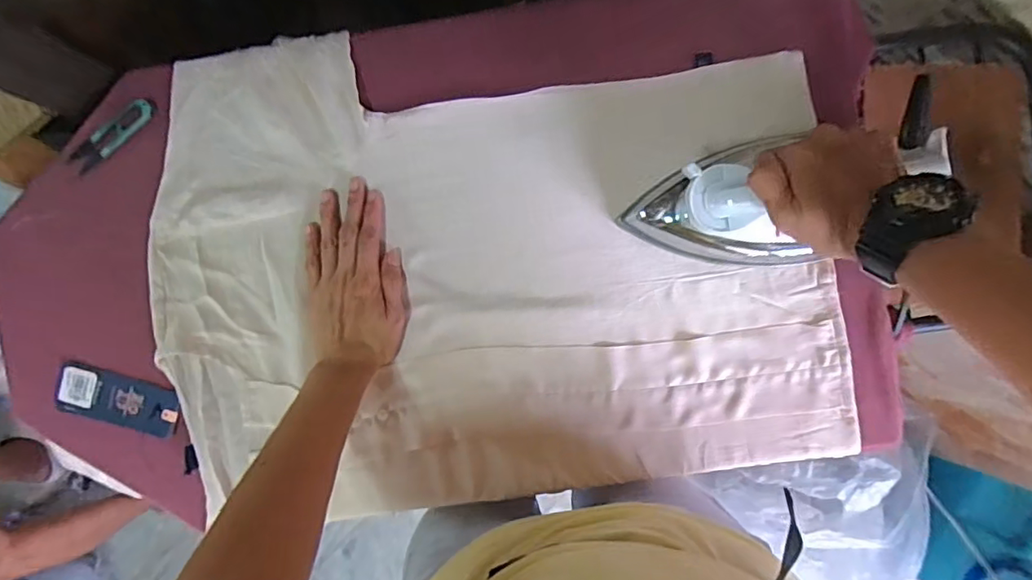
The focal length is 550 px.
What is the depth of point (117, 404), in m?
0.531
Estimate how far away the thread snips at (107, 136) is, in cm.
52.5
